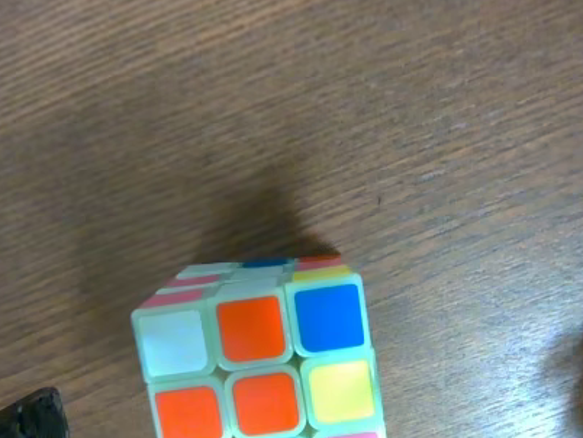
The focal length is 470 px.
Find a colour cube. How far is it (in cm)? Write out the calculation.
Location: (254, 340)
Edge pixels: (150, 398), (374, 366)
Size in pixels = √((374 - 150)² + (398 - 366)²) = 226 px
Physical size ≈ 5.5 cm
Distance = focal length · physical size / size in pixels = 470 · 5.5 / 226 = 11.4 cm
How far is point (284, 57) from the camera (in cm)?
16.1
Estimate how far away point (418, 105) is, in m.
0.16
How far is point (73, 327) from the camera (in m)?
0.17
